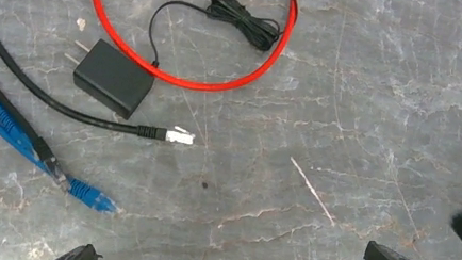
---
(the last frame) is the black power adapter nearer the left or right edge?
left
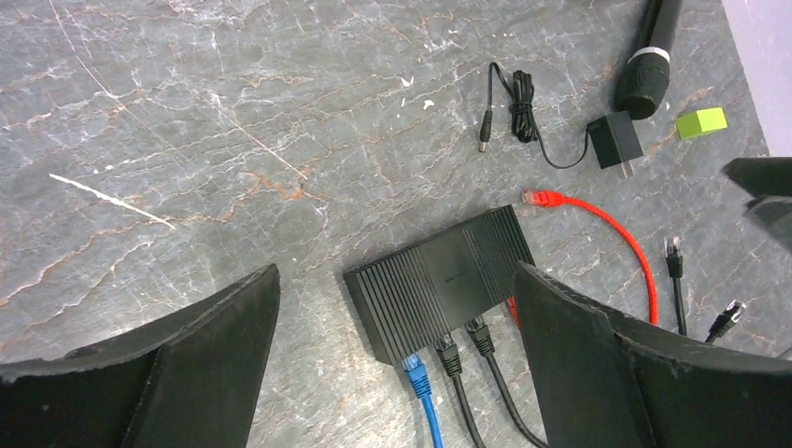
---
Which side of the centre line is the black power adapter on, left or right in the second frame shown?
right
